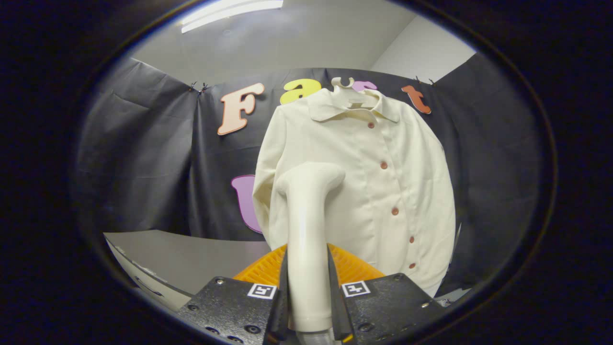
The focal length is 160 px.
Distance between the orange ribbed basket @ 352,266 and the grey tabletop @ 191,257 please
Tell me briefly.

Looks like 44.3 cm.

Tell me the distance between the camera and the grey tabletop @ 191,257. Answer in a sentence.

It's about 28.5 cm away.

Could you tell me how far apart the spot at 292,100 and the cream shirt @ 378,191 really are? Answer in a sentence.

It's about 68.7 cm.

